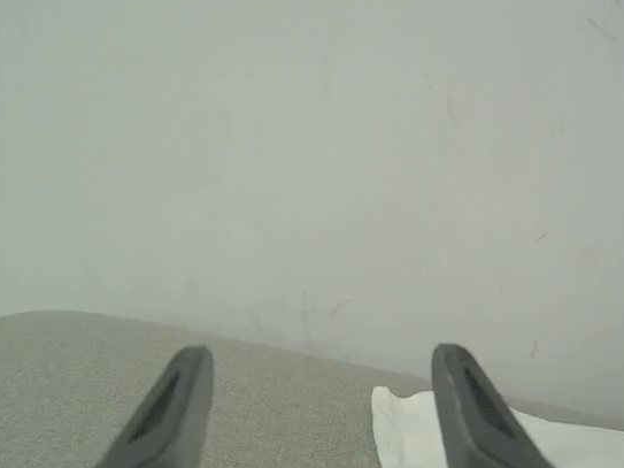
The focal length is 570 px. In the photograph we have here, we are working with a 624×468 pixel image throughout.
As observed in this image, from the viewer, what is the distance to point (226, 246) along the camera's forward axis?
656 mm

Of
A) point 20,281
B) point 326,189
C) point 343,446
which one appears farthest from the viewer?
point 20,281

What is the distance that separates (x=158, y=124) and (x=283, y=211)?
162 mm

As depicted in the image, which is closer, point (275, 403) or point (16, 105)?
point (275, 403)

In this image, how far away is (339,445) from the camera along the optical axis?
0.38 meters

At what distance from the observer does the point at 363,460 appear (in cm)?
36.0

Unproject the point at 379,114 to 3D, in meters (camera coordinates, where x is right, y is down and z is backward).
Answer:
(0.068, -0.118, -0.571)

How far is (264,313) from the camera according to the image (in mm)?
673

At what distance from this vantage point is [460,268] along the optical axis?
0.60m

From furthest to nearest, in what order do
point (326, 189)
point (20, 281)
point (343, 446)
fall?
point (20, 281), point (326, 189), point (343, 446)

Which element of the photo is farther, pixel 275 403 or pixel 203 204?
pixel 203 204

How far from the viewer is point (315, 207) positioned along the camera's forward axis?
61.7 cm

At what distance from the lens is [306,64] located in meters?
0.57

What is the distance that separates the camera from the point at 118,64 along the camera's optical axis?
615 millimetres

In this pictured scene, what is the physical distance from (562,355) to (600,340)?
0.04 m

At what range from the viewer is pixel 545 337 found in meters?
0.60

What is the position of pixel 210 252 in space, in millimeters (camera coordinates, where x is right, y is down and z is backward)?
(-117, 23, -663)

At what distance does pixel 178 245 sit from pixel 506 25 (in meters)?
0.42

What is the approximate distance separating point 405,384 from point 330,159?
0.25 meters

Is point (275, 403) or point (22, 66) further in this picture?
point (22, 66)

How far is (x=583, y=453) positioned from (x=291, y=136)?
39.9 centimetres

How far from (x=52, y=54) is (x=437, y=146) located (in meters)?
0.42

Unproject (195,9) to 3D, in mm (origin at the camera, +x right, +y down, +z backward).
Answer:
(-113, -219, -579)
